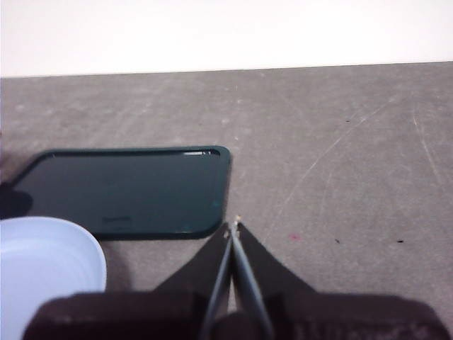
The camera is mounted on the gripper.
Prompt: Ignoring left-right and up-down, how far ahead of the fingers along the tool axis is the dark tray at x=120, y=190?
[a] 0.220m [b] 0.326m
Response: [a] 0.220m

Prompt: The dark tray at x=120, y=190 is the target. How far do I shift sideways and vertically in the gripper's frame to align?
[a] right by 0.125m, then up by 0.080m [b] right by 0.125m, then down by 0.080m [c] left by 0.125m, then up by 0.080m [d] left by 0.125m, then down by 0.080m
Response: [d] left by 0.125m, then down by 0.080m

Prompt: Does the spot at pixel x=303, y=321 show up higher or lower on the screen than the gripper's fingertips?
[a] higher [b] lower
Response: [b] lower

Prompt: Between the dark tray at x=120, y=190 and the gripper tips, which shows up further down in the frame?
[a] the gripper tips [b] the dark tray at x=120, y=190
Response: [a] the gripper tips

